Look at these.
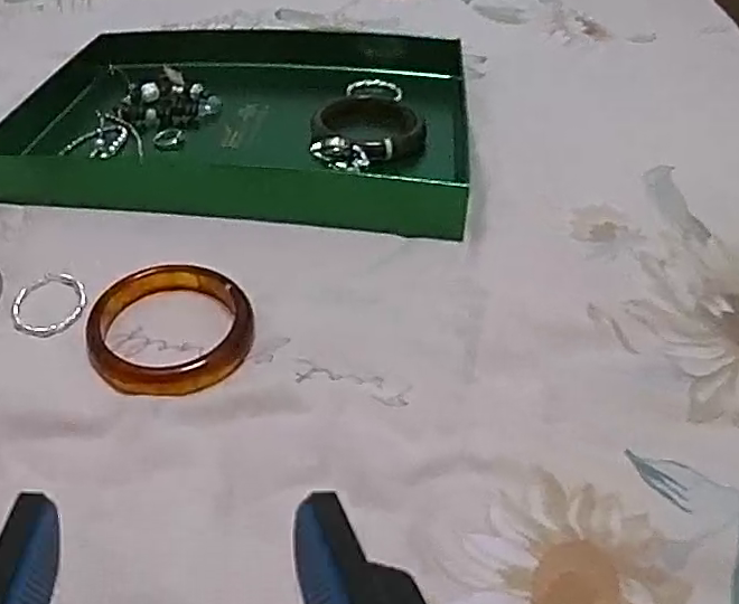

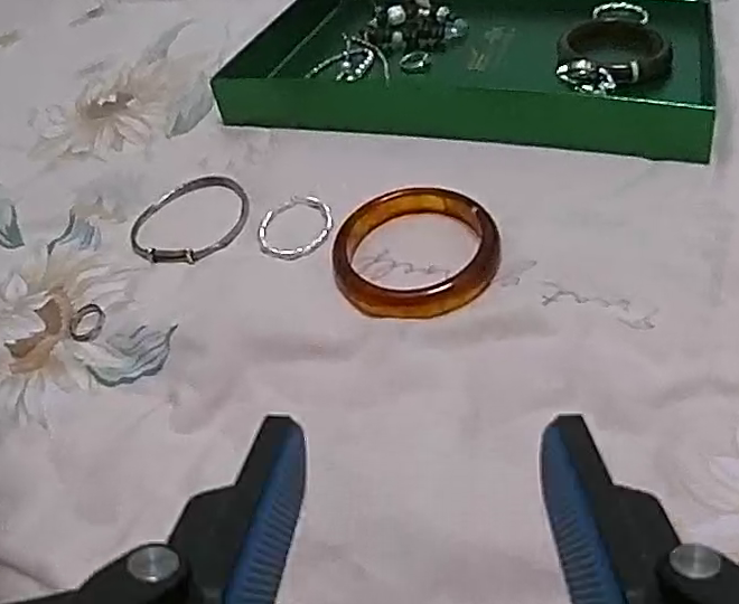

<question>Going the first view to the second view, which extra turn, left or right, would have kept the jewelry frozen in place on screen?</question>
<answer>right</answer>
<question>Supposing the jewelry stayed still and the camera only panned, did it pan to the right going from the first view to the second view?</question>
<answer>no</answer>
